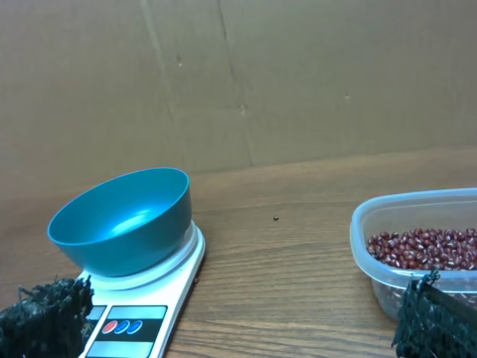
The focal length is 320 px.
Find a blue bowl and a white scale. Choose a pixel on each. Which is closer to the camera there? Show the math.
Blue bowl: pixel (147, 207), depth ≈ 45.7 cm
White scale: pixel (138, 299), depth ≈ 34.2 cm
Compare the depths: 34.2 < 45.7
Closer: white scale
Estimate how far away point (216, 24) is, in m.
0.553
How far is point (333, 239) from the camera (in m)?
0.399
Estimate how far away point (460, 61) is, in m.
0.501
